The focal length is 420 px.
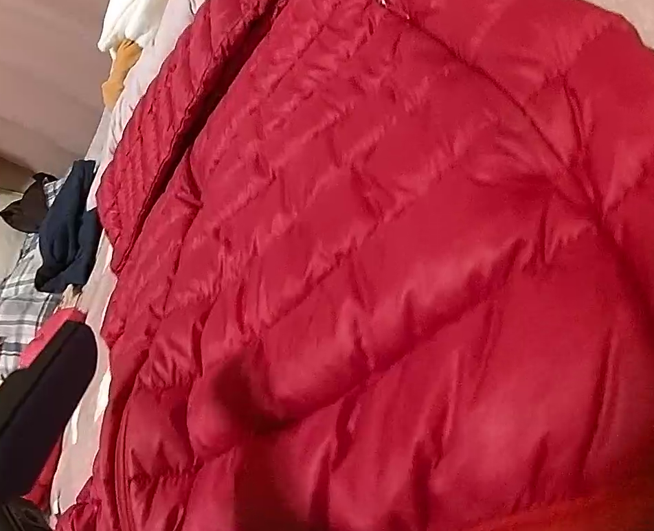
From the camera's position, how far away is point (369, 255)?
119mm

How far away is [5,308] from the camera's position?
3.393ft

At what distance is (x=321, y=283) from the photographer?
0.13 metres

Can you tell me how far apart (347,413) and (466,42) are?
116 millimetres

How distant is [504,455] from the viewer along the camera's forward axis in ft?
0.23

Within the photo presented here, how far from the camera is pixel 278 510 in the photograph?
0.10 metres

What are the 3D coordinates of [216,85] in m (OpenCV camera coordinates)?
(-0.077, -0.126, 0.274)

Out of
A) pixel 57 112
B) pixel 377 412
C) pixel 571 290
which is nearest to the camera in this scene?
pixel 571 290

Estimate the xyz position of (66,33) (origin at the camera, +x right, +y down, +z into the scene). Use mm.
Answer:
(-971, -855, 1203)

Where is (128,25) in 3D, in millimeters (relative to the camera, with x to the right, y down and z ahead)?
(-416, -502, 724)

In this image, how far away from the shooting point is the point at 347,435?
10.2 centimetres

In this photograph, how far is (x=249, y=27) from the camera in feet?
0.81

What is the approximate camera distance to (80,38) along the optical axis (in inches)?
48.75

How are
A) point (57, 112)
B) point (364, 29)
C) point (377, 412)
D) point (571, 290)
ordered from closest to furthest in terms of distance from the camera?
1. point (571, 290)
2. point (377, 412)
3. point (364, 29)
4. point (57, 112)

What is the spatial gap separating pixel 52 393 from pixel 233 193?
0.14 meters

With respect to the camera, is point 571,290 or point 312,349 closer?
point 571,290

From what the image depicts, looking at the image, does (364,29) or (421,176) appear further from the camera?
(364,29)

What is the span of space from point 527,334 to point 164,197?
280mm

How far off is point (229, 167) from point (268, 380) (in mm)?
127

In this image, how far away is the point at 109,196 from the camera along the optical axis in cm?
42.4

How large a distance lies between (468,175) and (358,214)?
0.04m

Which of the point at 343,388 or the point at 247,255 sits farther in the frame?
the point at 247,255

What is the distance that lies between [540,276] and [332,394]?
63mm
